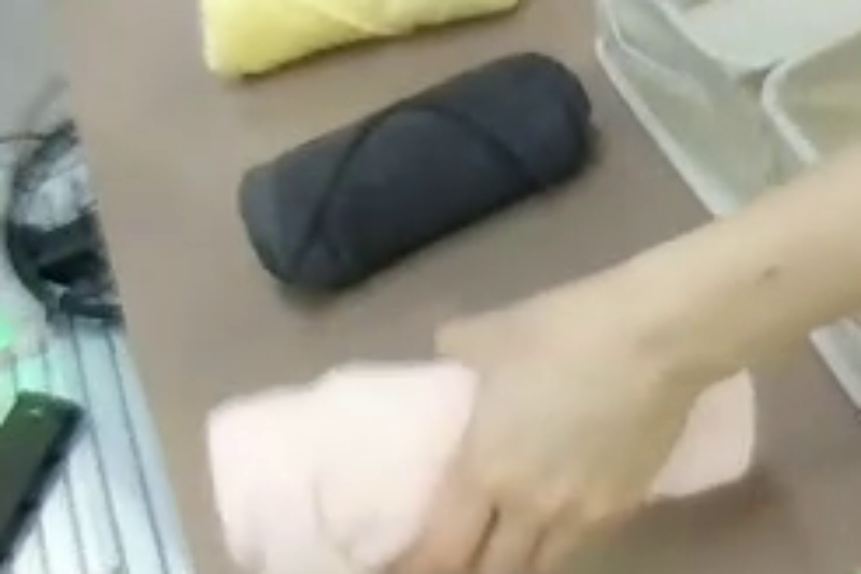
Q: checking depth order, the pink towel or the grey roll nearer the camera?
A: The pink towel
Q: For a two-finger grasp, how wide is the grey roll?
A: 7.8 cm
Q: wondering how long the grey roll is
A: 20.7 cm
Q: From the grey roll at x=488, y=138, how far is the pink towel at x=327, y=467?
A: 28.2 cm
